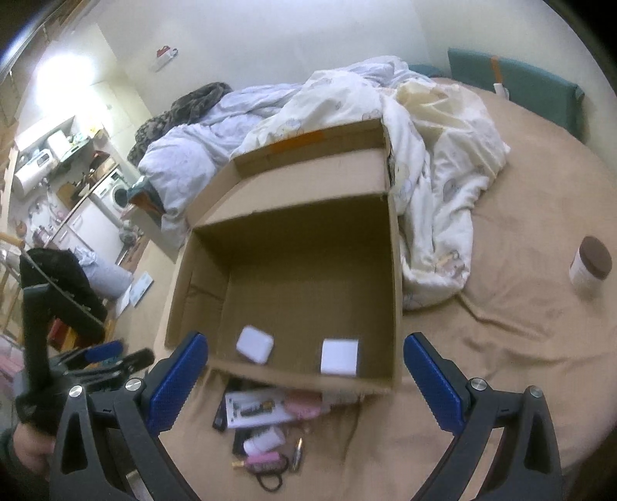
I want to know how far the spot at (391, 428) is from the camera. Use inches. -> Roughly 7.7 in from the viewpoint.
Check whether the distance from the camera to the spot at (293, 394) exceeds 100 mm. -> yes
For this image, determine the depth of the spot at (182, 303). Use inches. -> Its depth is about 11.7 in.
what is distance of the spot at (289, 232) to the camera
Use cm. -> 30.9 cm, roughly.
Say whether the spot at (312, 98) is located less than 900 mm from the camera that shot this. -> yes
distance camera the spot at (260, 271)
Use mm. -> It's 371 mm away.
